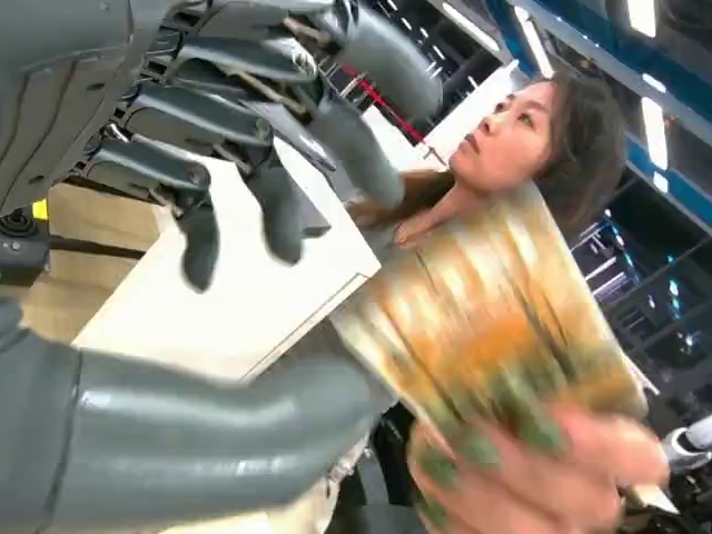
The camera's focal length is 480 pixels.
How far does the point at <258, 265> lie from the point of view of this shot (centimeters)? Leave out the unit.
35.3
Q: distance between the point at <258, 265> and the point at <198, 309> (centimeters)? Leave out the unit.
5.8
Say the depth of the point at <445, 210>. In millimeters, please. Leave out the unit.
693
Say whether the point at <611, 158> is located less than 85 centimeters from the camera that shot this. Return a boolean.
true
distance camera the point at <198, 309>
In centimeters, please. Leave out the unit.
35.6
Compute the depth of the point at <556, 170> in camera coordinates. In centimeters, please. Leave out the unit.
64.6
